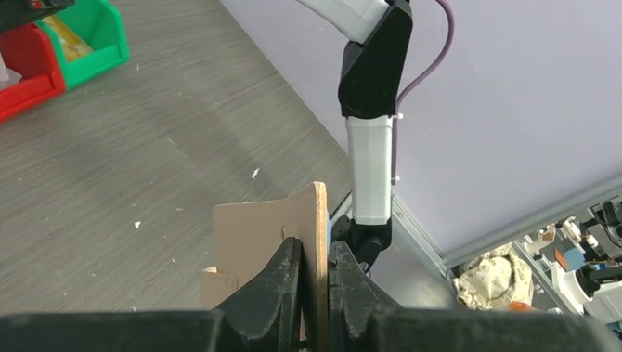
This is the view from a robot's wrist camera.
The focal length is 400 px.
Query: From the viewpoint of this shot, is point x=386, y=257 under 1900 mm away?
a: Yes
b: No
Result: a
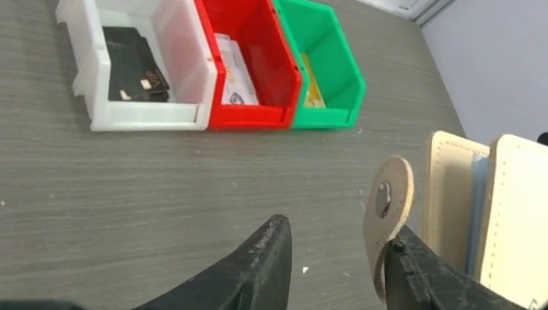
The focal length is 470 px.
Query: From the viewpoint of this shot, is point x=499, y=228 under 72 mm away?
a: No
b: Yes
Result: a
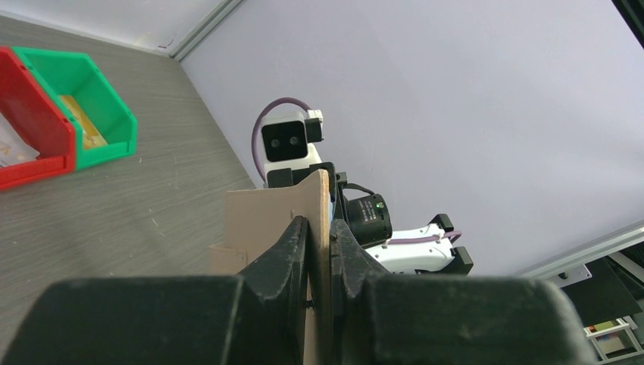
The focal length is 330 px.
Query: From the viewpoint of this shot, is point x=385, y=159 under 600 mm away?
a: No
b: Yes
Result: a
